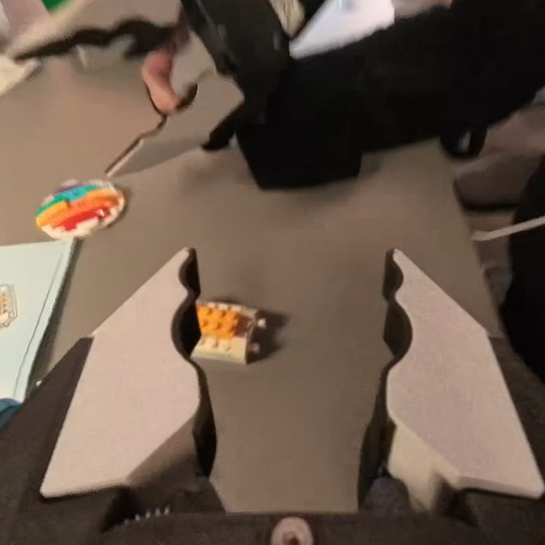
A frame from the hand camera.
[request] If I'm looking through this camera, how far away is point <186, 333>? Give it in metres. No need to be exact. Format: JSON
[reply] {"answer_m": 0.10}
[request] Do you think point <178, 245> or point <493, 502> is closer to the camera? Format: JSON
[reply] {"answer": "point <493, 502>"}
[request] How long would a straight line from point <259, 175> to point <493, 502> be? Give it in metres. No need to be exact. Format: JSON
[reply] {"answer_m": 0.29}
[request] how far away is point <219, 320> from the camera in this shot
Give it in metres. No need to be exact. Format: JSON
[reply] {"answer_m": 0.21}
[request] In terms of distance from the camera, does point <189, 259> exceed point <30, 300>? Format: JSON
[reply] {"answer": false}
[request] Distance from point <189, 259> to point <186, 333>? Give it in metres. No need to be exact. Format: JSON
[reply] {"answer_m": 0.03}
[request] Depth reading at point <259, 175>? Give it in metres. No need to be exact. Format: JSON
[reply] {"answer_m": 0.31}
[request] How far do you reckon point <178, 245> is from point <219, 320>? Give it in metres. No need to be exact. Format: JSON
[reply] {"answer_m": 0.09}
